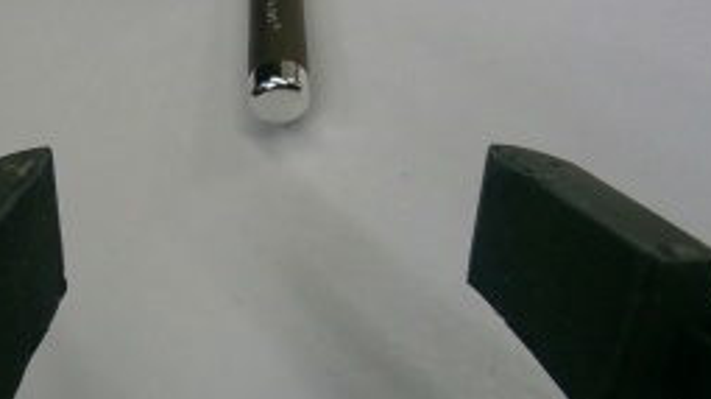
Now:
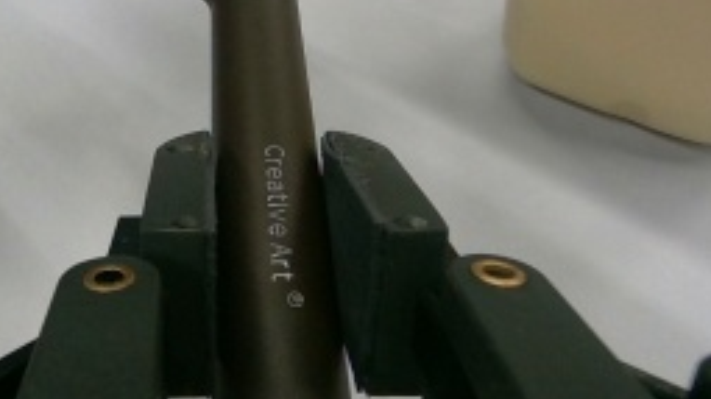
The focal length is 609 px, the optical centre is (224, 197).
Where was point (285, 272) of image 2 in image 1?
moved
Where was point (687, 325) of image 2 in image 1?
out of view
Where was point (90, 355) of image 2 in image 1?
on the gripper
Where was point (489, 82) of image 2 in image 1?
out of view
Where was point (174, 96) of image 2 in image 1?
out of view
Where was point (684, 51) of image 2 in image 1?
out of view
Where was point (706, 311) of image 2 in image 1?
out of view
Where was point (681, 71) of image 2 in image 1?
out of view
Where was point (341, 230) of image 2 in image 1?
on the gripper
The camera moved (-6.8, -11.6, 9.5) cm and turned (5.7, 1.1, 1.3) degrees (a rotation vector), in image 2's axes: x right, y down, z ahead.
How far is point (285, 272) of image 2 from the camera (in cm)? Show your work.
Match in image 1: it moved, so can't triangulate
Depth ≈ 7.9 cm
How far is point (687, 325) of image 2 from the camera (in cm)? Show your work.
Match in image 1: out of view, so can't triangulate
Depth ≈ 15.1 cm
